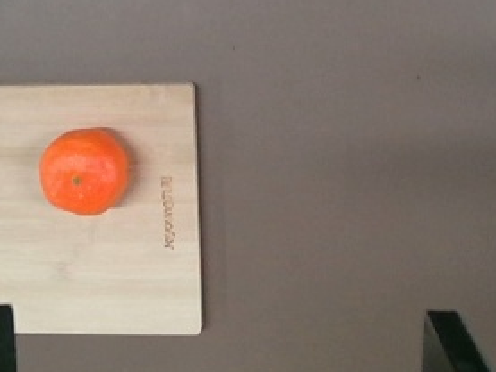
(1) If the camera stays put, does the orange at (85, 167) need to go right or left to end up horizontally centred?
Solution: right
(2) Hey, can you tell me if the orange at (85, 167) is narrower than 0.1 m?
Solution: Yes.
